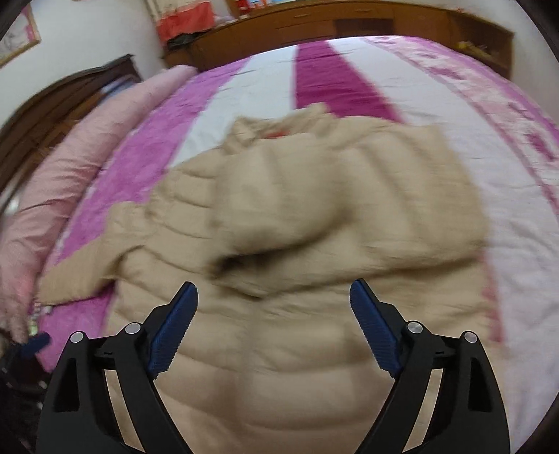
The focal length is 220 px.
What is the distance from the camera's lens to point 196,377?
0.475ft

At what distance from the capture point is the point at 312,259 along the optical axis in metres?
0.17

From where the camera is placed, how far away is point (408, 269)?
0.15m

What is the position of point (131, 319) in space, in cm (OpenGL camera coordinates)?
(-17.2, -11.0, -20.0)

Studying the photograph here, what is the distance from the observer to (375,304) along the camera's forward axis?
8.7 cm

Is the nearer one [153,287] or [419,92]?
[153,287]

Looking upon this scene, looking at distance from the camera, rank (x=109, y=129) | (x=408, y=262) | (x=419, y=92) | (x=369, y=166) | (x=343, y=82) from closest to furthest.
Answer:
1. (x=408, y=262)
2. (x=369, y=166)
3. (x=419, y=92)
4. (x=343, y=82)
5. (x=109, y=129)

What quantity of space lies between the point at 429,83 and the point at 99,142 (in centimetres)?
106.2

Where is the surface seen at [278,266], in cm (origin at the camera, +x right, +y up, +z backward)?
(-0.1, -3.2, -17.8)

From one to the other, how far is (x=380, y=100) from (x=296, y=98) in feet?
0.59

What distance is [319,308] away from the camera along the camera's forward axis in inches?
6.30

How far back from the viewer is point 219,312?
0.601 feet

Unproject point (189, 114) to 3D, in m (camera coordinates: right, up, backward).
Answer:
(-0.283, 0.357, -0.593)

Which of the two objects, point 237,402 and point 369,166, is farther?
point 369,166

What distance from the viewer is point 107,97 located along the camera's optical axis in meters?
0.95

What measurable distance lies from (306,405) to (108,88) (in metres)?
1.82

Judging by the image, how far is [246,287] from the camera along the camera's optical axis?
18.5cm

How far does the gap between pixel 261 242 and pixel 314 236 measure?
0.04 meters

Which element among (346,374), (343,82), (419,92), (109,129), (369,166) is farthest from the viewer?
(109,129)

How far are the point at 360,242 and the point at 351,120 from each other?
0.20 metres

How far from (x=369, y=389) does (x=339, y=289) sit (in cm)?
8.2

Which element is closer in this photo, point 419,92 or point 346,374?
point 346,374

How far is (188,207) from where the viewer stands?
29.2 centimetres
